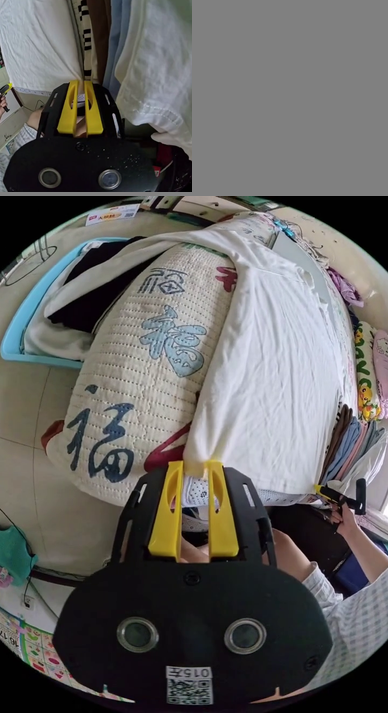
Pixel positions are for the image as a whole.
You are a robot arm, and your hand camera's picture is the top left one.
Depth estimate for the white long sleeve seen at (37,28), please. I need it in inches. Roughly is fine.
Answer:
roughly 6 inches
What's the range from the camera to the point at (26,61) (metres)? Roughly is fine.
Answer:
roughly 0.22 metres
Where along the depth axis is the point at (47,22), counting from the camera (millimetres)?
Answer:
roughly 132 millimetres
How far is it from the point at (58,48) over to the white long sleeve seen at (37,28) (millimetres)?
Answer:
roughly 98 millimetres
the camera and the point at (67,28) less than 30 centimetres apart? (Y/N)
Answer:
Y
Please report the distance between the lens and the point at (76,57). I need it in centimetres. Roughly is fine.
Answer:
roughly 20 centimetres
